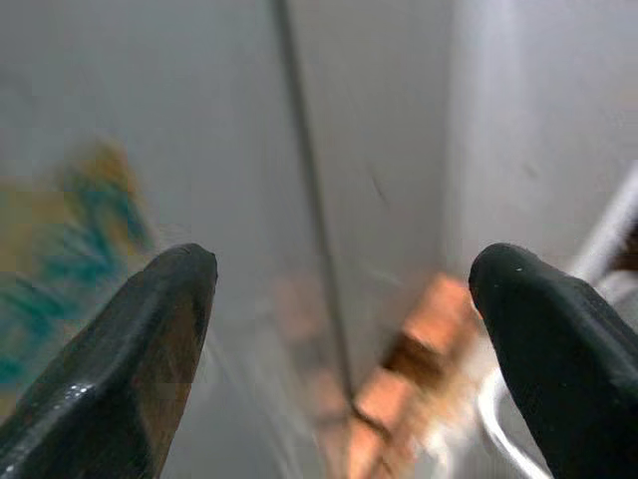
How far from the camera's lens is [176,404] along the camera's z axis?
0.075m

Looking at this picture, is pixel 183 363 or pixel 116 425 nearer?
pixel 116 425

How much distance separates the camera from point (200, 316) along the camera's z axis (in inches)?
3.46

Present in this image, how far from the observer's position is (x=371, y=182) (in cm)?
50.7

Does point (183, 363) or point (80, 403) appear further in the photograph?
point (183, 363)

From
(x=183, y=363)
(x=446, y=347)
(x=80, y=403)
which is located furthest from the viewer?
(x=446, y=347)

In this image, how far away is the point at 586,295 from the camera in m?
0.070

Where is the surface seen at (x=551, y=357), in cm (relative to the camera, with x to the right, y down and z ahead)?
(4.2, 2.2, 7.1)

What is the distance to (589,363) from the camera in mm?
62

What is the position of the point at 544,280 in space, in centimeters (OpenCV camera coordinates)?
(4.2, 0.9, 7.5)

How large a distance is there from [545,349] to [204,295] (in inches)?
2.73

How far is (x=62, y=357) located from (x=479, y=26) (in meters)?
0.722

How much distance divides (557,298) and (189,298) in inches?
2.70

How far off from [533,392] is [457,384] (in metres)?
0.870

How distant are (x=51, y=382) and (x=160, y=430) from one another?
2.1 cm

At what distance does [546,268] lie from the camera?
7.9 centimetres

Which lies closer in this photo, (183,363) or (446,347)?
(183,363)

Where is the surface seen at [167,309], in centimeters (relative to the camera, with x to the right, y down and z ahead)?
(-2.6, 1.3, 7.1)

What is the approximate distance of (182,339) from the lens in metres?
0.078

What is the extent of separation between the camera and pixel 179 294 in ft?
0.251

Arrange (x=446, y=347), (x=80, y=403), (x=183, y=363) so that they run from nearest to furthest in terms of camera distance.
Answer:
(x=80, y=403), (x=183, y=363), (x=446, y=347)

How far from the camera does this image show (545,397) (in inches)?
2.90

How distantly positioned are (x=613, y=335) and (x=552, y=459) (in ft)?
0.091
